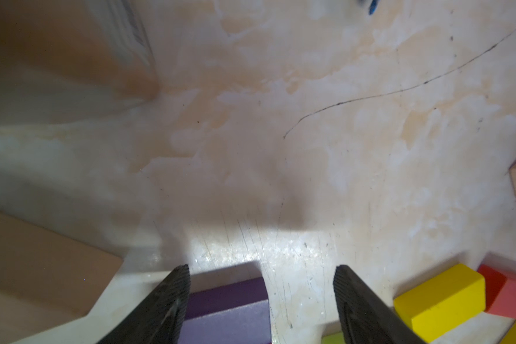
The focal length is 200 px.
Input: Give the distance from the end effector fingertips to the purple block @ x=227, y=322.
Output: 28mm
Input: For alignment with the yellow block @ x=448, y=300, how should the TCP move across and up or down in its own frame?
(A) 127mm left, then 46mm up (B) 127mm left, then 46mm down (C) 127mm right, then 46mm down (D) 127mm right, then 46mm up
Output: (C)
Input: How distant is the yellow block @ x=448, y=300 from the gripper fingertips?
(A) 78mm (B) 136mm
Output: (B)
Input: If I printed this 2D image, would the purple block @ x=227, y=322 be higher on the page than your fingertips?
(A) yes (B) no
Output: (B)
